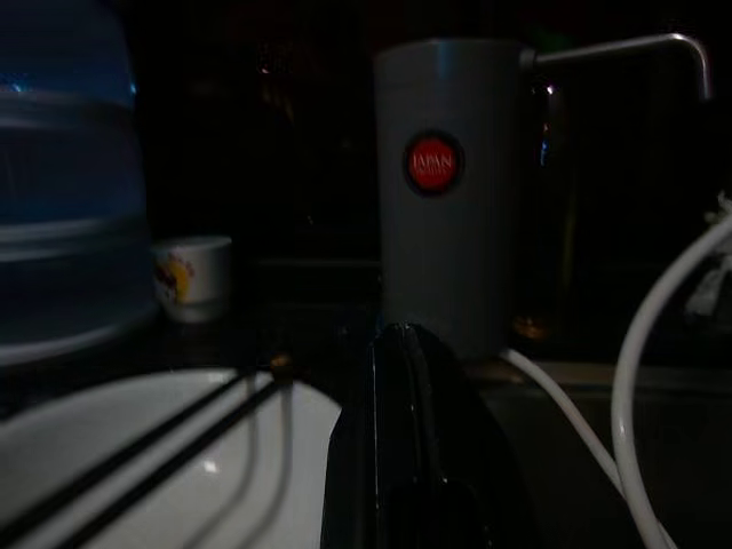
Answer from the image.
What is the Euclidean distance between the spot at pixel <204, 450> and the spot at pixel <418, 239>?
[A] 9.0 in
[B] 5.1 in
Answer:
A
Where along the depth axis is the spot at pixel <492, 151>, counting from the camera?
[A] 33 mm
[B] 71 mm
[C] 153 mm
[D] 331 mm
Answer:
D
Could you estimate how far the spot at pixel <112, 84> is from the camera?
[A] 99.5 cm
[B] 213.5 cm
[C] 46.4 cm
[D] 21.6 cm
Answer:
C
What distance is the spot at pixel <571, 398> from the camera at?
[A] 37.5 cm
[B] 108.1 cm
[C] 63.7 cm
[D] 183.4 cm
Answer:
A
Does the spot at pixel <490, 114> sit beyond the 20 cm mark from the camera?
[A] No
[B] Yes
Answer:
B
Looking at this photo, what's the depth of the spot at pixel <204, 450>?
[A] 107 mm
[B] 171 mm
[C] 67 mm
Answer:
B
